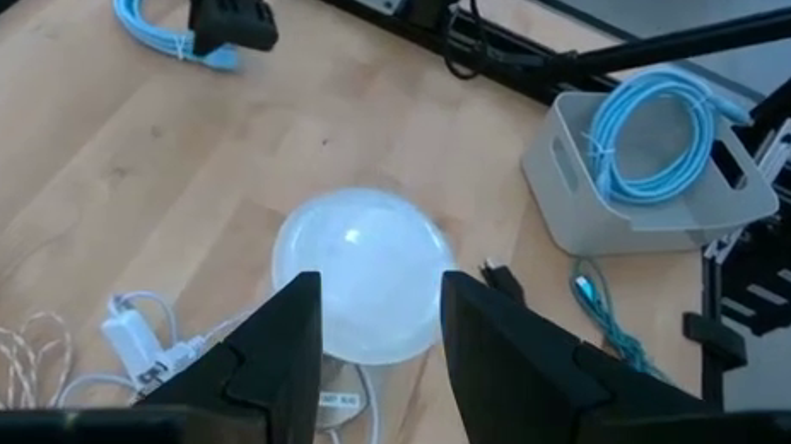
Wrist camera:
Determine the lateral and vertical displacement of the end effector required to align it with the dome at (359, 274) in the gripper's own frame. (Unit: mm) 6mm to the right and 77mm down
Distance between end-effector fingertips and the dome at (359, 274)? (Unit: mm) around 168mm
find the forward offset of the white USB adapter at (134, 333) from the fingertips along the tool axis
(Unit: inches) around 7.7in
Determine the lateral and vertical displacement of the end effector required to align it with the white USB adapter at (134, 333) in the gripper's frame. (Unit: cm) 13.1cm to the left and 14.4cm down
